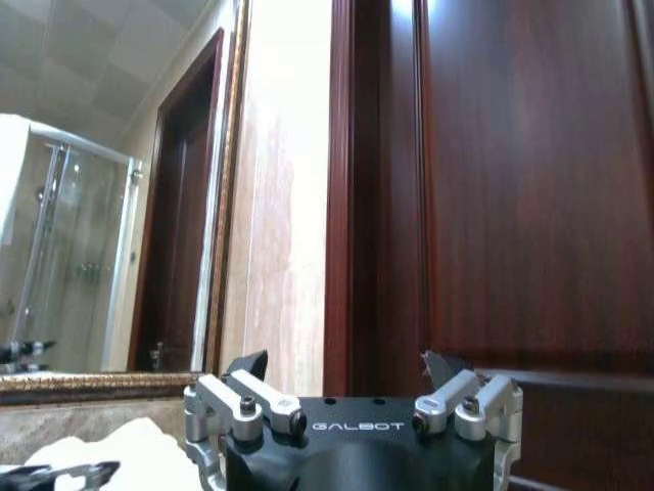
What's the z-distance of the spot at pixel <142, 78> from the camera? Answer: approximately 198.4 cm
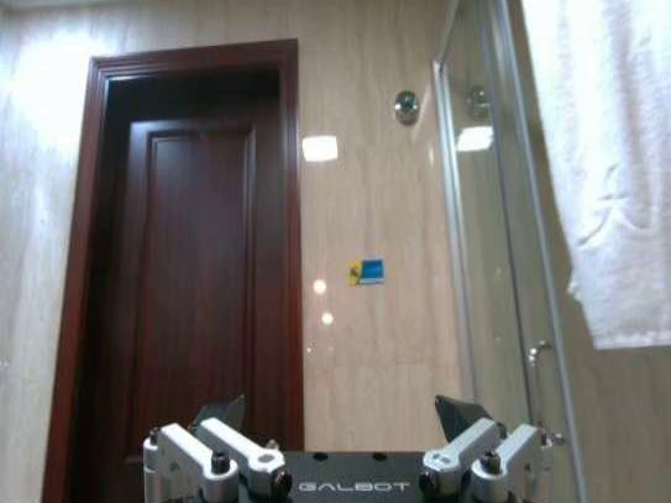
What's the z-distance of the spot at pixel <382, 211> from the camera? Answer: approximately 132.0 cm
